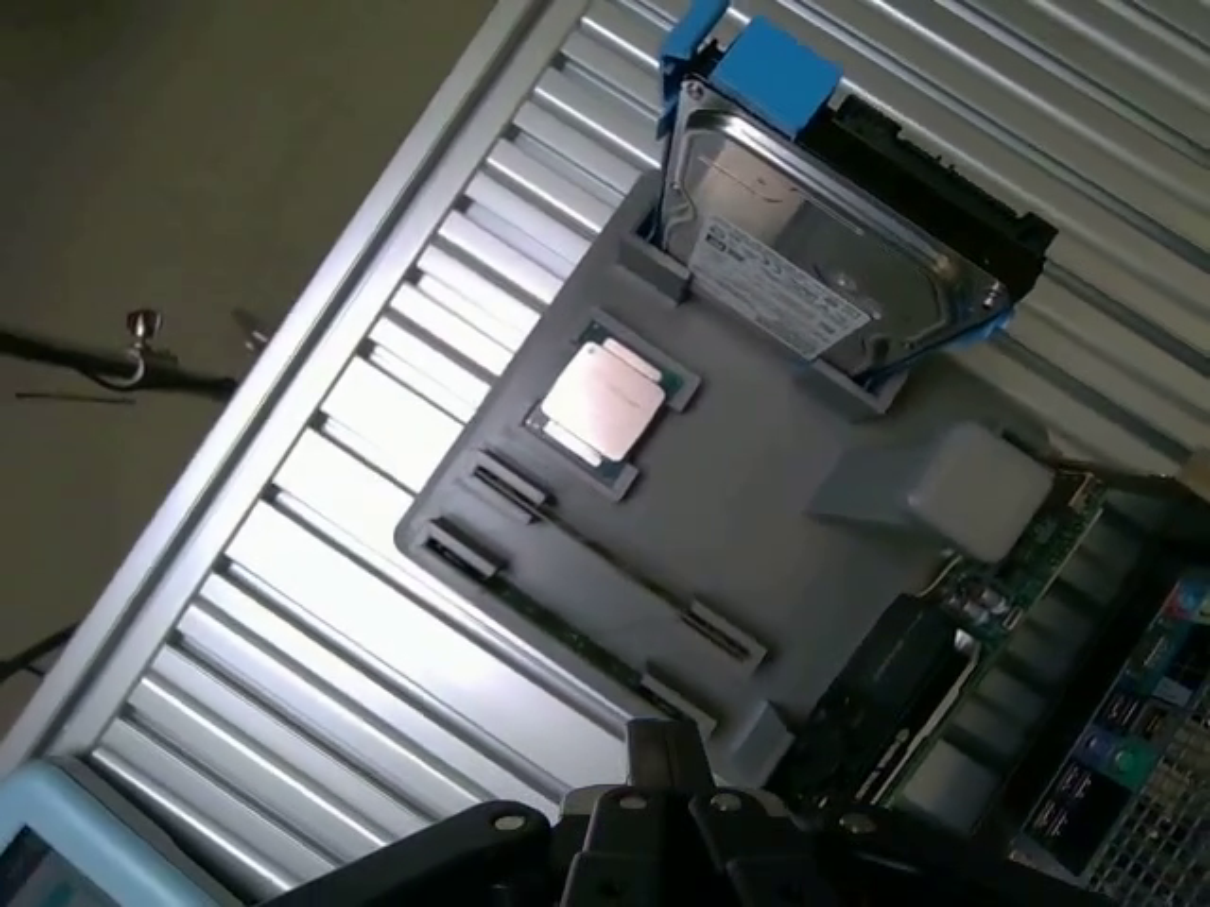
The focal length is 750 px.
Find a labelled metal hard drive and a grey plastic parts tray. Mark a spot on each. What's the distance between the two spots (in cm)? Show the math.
Labelled metal hard drive: at (779, 231), depth ~ 22.0 cm
Grey plastic parts tray: at (670, 567), depth ~ 32.8 cm
Gap across the image ~ 11.7 cm
Depth gap = 32.8 - 22.0 = 10.8 cm
Distance = sqrt(gap across the image**2 + depth gap**2) = sqrt(11.7**2 + 10.8**2) = 15.9 cm
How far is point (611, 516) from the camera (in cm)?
32.9
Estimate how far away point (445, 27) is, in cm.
125.9
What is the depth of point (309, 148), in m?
1.262
